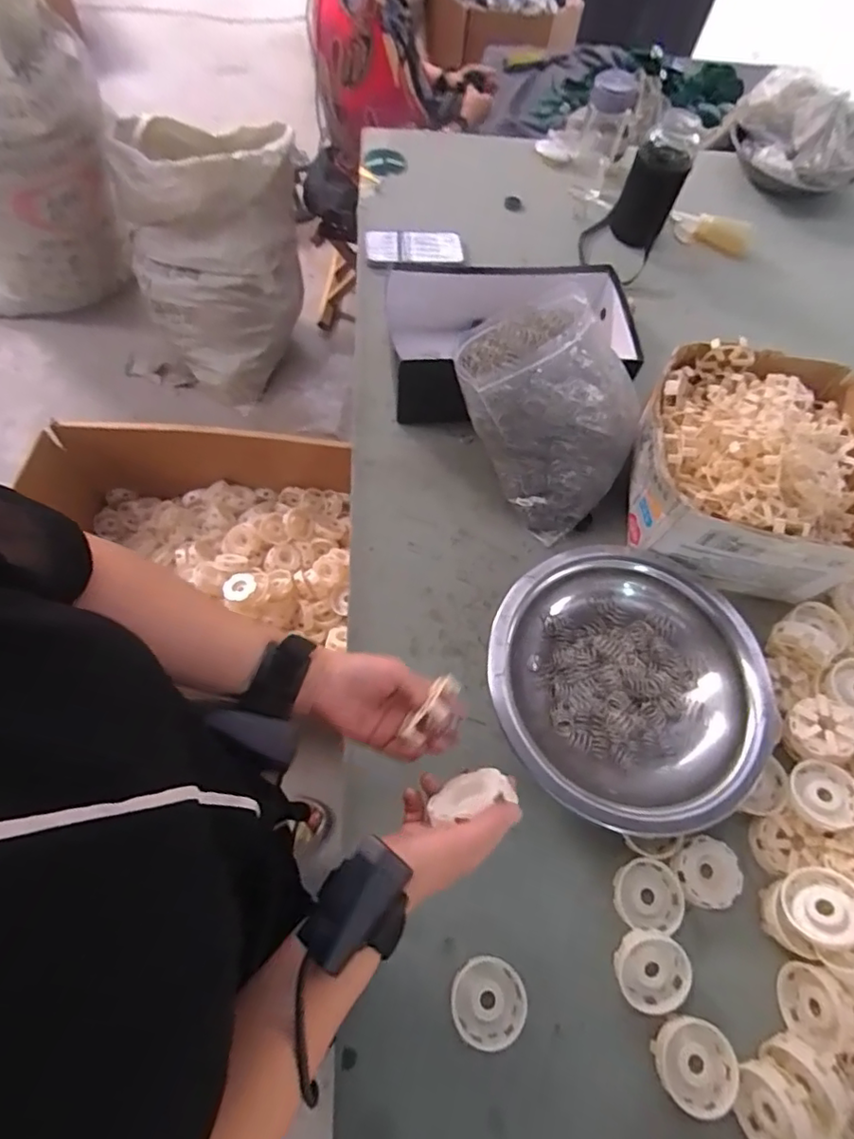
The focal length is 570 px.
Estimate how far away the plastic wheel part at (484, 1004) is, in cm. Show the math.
Endpoints: (489, 955), (489, 1053)
Real size: about 9.2 cm
Size in pixels = 1053 - 955 = 98 px
Depth = focal length * real size / size in pixels = 570 * 9.2 / 98 = 53.5 cm
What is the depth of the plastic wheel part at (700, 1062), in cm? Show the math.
Endpoints: (694, 1017), (694, 1119)
Real size: about 9.3 cm
Size in pixels = 1119 - 1017 = 102 px
Depth = focal length * real size / size in pixels = 570 * 9.3 / 102 = 52.0 cm
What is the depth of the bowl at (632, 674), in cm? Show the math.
Endpoints: (488, 691), (773, 691)
Real size: about 32.2 cm
Size in pixels = 773 - 488 = 285 px
Depth = focal length * real size / size in pixels = 570 * 32.2 / 285 = 64.4 cm
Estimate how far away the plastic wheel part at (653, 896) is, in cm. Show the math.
Endpoints: (646, 857), (646, 930)
Real size: about 7.3 cm
Size in pixels = 930 - 857 = 73 px
Depth = focal length * real size / size in pixels = 570 * 7.3 / 73 = 57.0 cm
